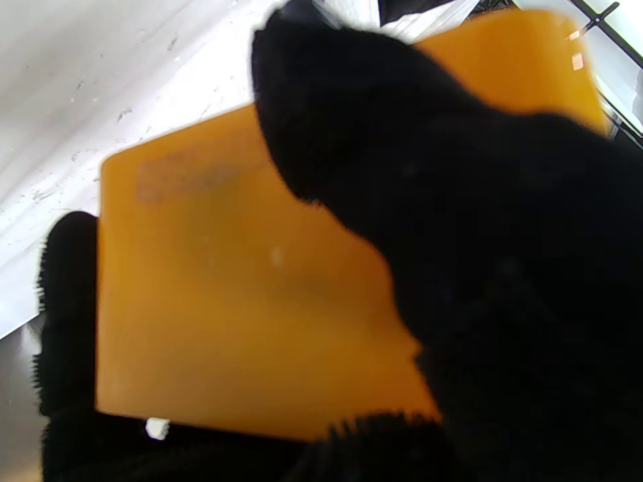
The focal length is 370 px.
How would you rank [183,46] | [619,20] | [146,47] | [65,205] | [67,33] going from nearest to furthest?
[67,33]
[146,47]
[183,46]
[65,205]
[619,20]

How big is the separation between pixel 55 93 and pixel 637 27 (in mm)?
1406

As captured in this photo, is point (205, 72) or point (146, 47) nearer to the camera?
point (146, 47)

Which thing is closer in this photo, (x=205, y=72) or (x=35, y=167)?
(x=35, y=167)

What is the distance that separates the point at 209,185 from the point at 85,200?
281 mm

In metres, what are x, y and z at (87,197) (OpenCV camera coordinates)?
(-0.206, -0.038, 0.301)

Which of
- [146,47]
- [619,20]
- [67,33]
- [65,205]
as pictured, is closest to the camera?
[67,33]

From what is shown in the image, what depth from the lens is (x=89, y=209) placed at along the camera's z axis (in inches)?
12.50

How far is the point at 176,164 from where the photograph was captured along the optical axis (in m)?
0.09

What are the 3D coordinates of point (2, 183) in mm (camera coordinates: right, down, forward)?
(-209, -38, 218)

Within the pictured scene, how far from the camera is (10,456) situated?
0.34 meters

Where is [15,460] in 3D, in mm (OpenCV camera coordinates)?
(-317, 229, 343)

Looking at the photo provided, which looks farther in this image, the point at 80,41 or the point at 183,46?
the point at 183,46

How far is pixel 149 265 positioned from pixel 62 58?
0.17 m

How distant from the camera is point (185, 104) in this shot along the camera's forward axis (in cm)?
30.3

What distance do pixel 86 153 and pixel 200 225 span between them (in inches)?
9.24

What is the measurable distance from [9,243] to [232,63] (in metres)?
0.24

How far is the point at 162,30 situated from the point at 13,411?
0.42 metres

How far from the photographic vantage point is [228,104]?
0.36m

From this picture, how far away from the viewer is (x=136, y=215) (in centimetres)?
9.0

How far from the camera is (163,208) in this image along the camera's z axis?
0.09 metres

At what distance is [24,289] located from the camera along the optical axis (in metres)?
0.34

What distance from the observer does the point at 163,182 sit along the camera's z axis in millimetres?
89
